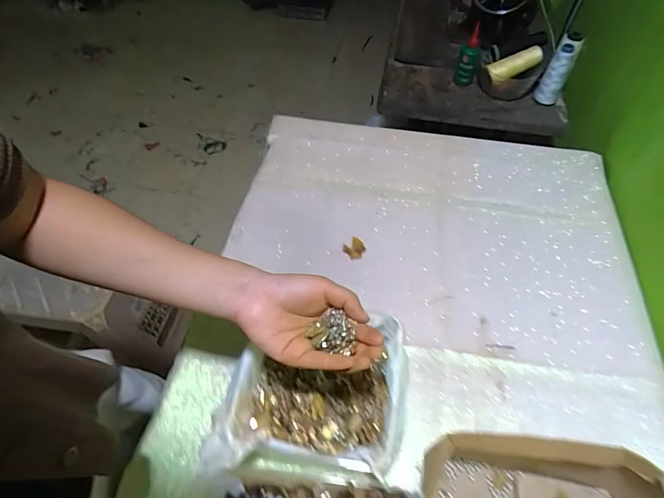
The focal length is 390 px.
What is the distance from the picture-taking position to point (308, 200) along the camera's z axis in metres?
0.654

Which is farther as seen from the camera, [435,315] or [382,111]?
[382,111]

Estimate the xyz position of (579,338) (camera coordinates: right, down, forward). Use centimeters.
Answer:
(32.4, 11.8, 49.1)

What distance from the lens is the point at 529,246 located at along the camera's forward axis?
22.64 inches

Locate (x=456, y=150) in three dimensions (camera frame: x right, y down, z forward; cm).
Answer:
(22.6, -17.9, 69.1)

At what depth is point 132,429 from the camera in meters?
0.477

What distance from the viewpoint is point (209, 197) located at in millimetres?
1631

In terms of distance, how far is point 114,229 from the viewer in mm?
336

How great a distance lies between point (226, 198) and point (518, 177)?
48.71 inches

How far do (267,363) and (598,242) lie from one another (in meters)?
0.519

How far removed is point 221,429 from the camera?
38.7 cm

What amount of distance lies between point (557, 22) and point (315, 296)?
1.226m

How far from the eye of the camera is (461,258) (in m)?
0.566

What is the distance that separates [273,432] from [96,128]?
6.229ft

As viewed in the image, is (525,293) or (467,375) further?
(525,293)

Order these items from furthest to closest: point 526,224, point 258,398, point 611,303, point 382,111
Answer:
point 382,111, point 526,224, point 611,303, point 258,398

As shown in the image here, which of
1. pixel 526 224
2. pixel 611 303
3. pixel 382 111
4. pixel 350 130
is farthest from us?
pixel 382 111

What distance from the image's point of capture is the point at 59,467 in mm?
260

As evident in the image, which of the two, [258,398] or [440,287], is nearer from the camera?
[258,398]

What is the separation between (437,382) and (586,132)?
56.9 cm

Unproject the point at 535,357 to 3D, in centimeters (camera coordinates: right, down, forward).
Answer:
(25.7, 13.7, 47.7)

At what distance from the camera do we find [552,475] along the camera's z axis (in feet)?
1.289

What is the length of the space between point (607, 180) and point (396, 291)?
42.4 cm
